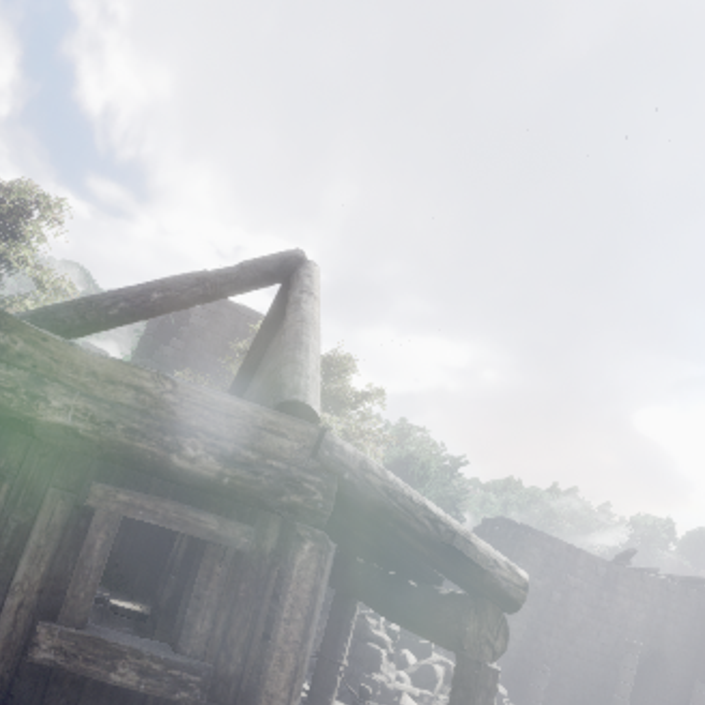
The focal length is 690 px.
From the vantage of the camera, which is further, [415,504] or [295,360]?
[295,360]

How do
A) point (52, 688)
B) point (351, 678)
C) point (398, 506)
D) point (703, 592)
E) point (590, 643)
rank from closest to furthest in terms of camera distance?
point (52, 688) < point (398, 506) < point (351, 678) < point (590, 643) < point (703, 592)

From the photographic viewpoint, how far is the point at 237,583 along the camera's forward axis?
18.1 feet

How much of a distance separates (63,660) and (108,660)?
0.32 metres

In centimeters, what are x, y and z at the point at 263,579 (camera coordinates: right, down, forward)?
(-75, 193, 558)

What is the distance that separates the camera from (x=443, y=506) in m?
41.9

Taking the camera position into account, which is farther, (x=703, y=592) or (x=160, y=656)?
(x=703, y=592)

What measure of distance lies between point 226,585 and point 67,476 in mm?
1552

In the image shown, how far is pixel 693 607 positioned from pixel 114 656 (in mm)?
30139

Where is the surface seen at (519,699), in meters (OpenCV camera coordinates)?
(6.35, 13.42, 25.26)

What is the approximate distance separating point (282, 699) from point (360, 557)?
5.01 metres

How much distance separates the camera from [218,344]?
2927cm

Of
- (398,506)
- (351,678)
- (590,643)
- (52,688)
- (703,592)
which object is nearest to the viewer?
(52,688)

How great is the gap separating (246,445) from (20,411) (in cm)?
178

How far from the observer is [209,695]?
17.3 ft

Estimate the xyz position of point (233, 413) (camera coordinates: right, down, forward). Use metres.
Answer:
(-1.03, 0.56, 5.86)

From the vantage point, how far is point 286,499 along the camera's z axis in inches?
225

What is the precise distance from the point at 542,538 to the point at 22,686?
24426 mm

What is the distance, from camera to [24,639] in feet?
16.2

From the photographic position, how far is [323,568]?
571 cm

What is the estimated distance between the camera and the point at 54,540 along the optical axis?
17.1ft

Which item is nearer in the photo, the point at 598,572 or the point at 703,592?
the point at 598,572

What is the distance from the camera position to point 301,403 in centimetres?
602
